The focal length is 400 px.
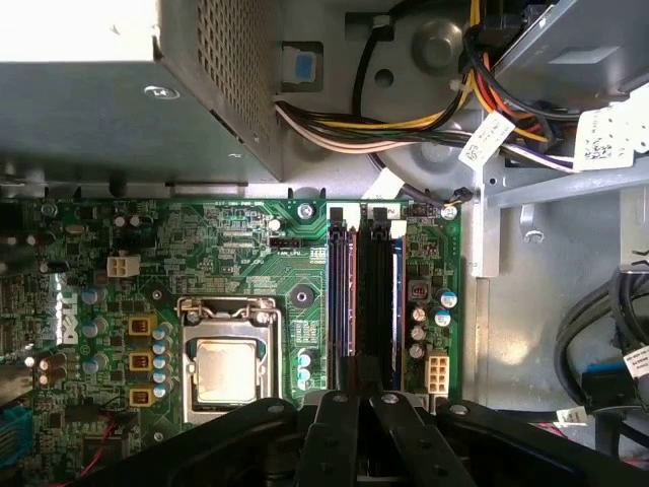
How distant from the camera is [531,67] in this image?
0.152 meters

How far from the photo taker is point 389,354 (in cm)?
18.6

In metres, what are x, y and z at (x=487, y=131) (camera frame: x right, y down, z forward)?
(0.071, -0.051, 0.174)

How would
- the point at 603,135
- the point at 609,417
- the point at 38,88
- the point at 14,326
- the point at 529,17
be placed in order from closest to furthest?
the point at 38,88
the point at 603,135
the point at 529,17
the point at 609,417
the point at 14,326

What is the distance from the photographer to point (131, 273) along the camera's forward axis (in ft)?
0.654

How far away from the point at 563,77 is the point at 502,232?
0.083 meters

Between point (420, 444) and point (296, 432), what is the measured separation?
0.034 meters

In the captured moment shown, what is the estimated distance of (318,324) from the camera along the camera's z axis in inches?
8.09

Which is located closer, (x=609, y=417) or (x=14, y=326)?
(x=609, y=417)

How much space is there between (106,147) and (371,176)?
12.7cm

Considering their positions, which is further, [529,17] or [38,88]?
[529,17]

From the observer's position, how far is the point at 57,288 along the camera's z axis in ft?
0.682

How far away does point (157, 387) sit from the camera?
201 millimetres

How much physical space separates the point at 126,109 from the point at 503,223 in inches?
7.63

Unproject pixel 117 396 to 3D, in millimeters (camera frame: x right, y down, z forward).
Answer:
(-110, 78, 209)

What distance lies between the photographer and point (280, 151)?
0.203 m

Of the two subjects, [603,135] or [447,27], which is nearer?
[603,135]

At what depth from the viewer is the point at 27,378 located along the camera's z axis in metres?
0.208

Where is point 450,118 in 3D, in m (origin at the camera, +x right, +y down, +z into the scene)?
(0.061, -0.063, 0.195)

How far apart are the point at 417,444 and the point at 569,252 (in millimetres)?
181

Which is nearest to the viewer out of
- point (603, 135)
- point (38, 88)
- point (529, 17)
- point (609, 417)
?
point (38, 88)

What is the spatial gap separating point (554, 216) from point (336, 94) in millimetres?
136

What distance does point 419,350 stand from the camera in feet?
0.632
